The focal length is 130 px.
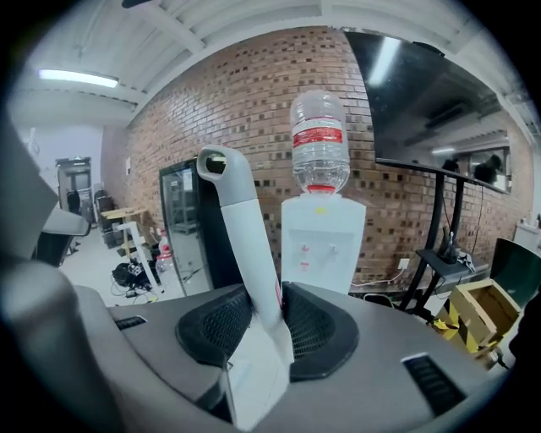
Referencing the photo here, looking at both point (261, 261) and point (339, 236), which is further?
point (339, 236)

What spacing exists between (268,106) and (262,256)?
1086mm

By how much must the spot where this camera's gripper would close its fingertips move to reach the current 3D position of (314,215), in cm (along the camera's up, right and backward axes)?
(5.8, 16.5, -33.9)

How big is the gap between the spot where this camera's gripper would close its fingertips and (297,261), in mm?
445

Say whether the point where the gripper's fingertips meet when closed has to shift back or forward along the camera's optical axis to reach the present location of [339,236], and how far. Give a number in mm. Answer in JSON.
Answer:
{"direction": "forward", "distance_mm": 326}

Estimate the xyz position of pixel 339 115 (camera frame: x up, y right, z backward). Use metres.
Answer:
(0.411, 0.277, -0.402)

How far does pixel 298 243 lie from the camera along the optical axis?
0.49 meters

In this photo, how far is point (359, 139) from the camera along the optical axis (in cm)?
65.8

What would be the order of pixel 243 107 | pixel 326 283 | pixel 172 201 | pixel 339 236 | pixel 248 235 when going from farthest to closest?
pixel 243 107 → pixel 172 201 → pixel 326 283 → pixel 339 236 → pixel 248 235

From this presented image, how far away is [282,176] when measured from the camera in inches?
33.87

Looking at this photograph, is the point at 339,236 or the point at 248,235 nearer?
the point at 248,235

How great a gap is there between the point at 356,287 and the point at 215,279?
3.510 ft

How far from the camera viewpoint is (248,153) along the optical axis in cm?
89.4

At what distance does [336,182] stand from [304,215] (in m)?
0.19

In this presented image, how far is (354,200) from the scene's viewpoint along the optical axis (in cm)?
75.2

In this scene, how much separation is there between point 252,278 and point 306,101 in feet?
2.08

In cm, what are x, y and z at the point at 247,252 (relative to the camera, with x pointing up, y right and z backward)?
(-2.2, -1.4, -7.5)

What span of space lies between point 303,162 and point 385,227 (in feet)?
2.51

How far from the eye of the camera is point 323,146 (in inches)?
16.81

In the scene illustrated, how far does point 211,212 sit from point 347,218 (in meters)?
0.65

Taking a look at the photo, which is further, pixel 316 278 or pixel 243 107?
pixel 243 107

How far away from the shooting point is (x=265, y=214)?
37.75 inches

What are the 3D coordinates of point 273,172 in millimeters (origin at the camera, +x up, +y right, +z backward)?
(314, 17, -873)

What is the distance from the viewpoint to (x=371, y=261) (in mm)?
790

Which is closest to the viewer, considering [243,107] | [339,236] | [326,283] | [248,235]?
[248,235]

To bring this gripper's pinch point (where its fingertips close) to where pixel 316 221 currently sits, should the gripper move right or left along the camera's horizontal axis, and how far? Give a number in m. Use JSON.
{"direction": "right", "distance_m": 0.172}

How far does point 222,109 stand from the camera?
87.0 cm
